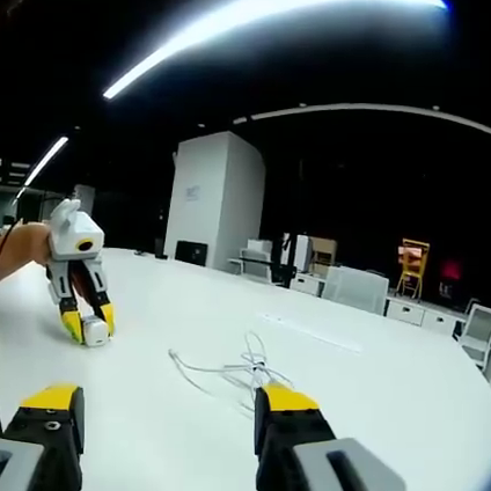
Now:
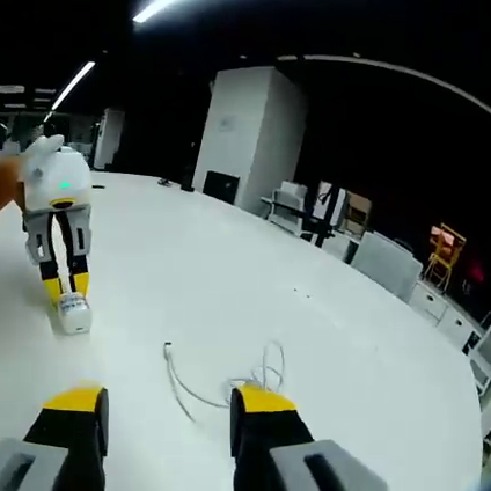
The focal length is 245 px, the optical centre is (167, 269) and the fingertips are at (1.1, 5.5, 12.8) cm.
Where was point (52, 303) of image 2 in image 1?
[71, 333]
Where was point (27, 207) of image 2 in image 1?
[55, 252]
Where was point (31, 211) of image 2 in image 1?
[59, 255]
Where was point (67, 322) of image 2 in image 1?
[89, 336]
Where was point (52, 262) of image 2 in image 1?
[72, 298]
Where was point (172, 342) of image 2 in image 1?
[175, 348]
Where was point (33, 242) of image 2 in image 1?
[56, 283]
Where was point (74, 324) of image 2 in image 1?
[95, 337]
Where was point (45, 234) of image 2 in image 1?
[66, 277]
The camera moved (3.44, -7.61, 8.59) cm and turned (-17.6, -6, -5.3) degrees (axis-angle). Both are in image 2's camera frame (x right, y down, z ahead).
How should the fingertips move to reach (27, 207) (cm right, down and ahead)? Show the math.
In image 1: (55, 252)
Lens distortion: too large to triangulate
Estimated depth ≈ 22.7 cm
Right of the camera ≈ -15.0 cm
Down from the camera ≈ -6.6 cm
Offset = (right, down, depth) - fingertips = (-15.0, -6.6, 22.7) - (1.1, 5.5, 12.8) = (-16.1, -12.1, 9.9) cm
Would closing now pinch that exact spot? no
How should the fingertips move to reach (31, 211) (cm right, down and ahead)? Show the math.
In image 1: (59, 255)
Lens distortion: too large to triangulate
Estimated depth ≈ 22.9 cm
Right of the camera ≈ -14.5 cm
Down from the camera ≈ -6.3 cm
Offset = (right, down, depth) - fingertips = (-14.5, -6.3, 22.9) - (1.1, 5.5, 12.8) = (-15.6, -11.8, 10.1) cm
Would closing now pinch that exact spot? no
